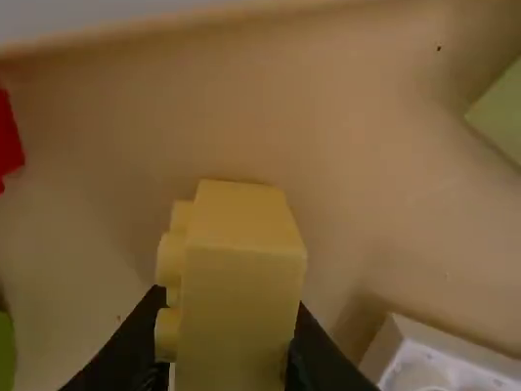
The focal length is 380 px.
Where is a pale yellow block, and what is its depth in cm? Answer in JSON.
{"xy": [243, 251], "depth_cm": 5.7}
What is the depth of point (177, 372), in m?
0.064
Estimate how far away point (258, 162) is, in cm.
8.8
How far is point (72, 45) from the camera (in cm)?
8.5
